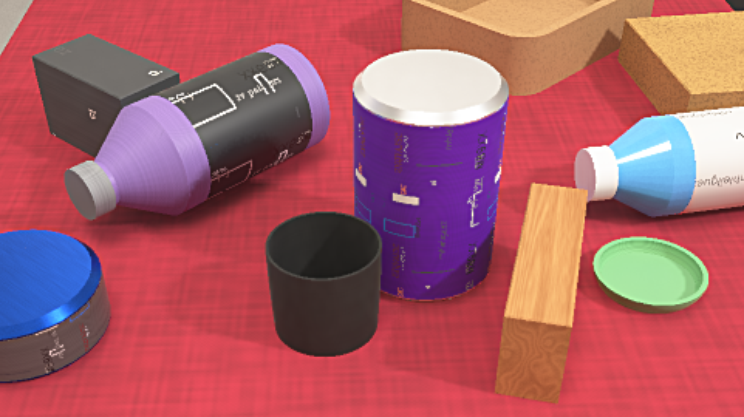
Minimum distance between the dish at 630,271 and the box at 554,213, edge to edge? 9 millimetres.
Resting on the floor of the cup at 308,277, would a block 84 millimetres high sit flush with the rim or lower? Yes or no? No.
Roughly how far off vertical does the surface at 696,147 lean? 50 deg.
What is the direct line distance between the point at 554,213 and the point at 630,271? 68 millimetres.
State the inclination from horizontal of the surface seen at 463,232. 90 deg.
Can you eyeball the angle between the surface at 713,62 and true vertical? 90 deg.
